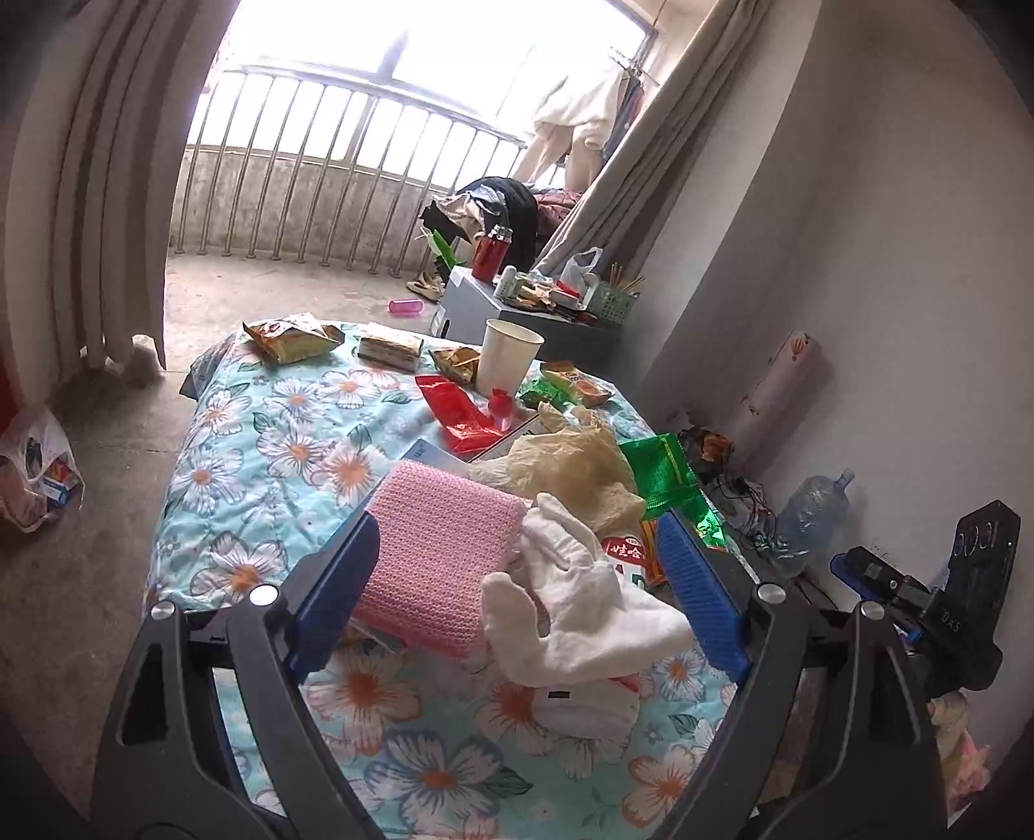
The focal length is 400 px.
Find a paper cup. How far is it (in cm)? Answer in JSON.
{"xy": [508, 354], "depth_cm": 45.1}
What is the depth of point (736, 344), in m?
1.714
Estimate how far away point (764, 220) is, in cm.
123.4
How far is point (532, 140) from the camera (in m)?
1.957
